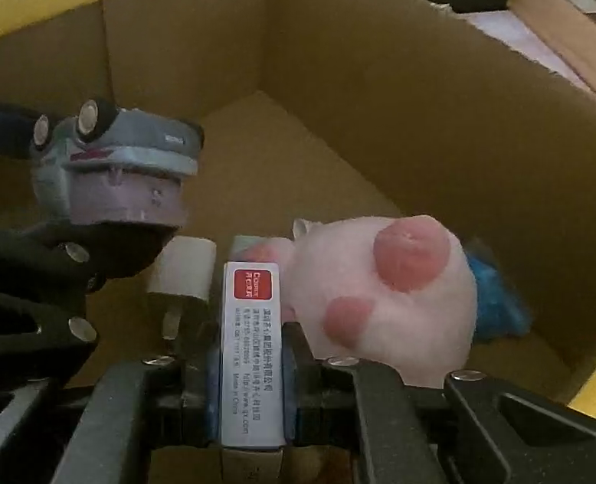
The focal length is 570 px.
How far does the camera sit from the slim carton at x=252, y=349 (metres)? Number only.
0.120
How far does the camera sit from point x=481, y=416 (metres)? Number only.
0.076
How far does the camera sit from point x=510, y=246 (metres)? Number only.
0.229
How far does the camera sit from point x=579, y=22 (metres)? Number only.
0.364
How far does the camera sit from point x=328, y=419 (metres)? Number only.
0.095
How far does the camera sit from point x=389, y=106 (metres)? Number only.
0.248
